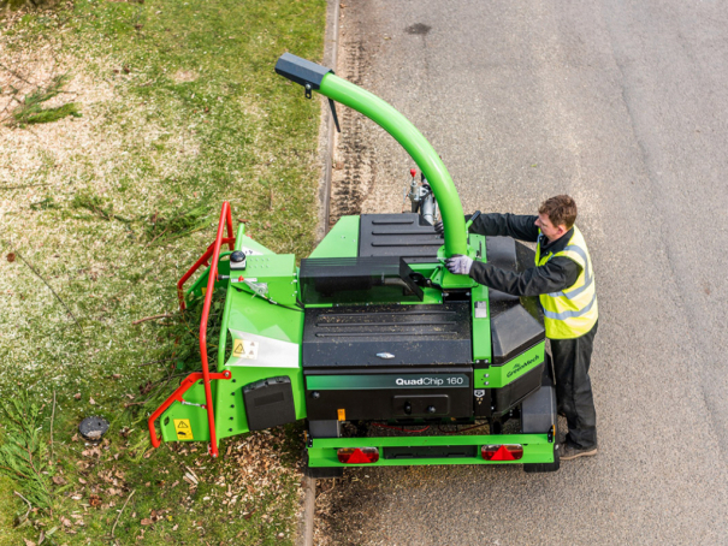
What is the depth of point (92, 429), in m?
5.461
